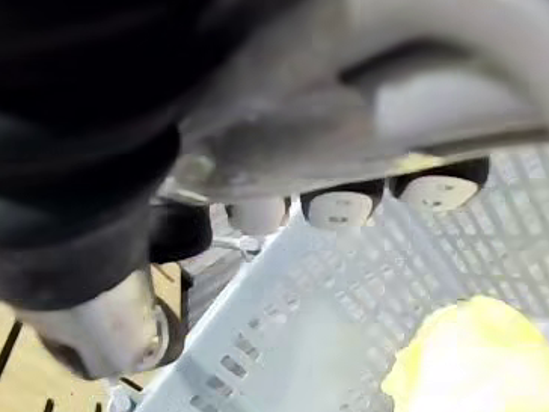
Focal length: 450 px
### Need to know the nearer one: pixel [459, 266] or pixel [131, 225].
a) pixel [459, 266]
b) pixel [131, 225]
b) pixel [131, 225]

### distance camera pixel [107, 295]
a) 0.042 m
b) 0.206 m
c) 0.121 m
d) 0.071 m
d) 0.071 m

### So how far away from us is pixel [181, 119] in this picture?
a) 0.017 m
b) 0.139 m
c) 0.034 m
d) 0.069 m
d) 0.069 m

